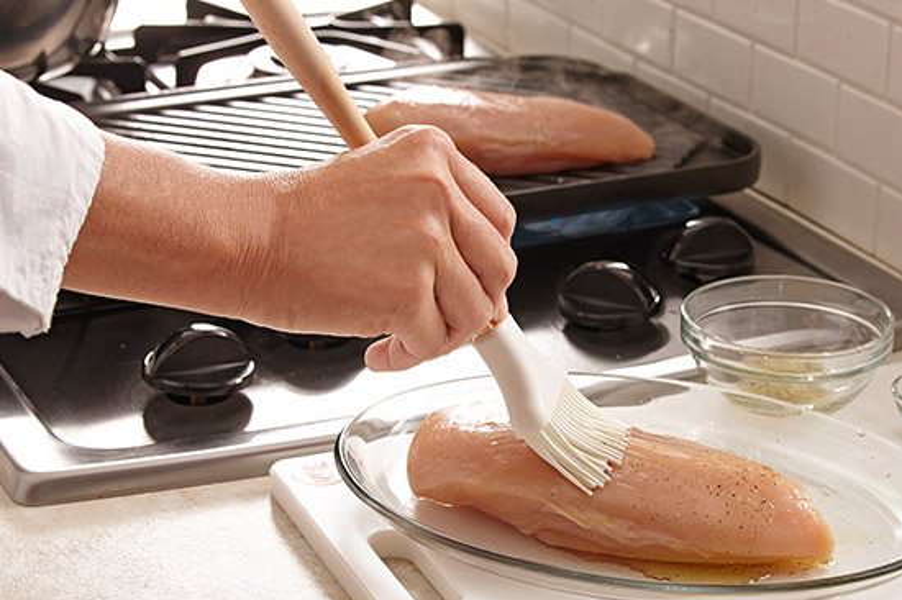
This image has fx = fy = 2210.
What's the distance from my viewpoint to the glass pie dish in cm? Answer in JSON.
Answer:
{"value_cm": 105.3}
Which is closer: the dark baking pan, the point at <892, 413>? Answer in JSON.
Answer:
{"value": "point at <892, 413>"}
Say which is more distant from the camera: the raw chicken breast at pixel <632, 504> or the chicken breast on baking sheet at pixel <515, 128>. Answer in JSON.
Answer:
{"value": "chicken breast on baking sheet"}
Which has the lower depth value, the point at <110, 225> or the glass bowl with oil at pixel <788, 340>? Answer in JSON.
Answer:
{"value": "point at <110, 225>"}
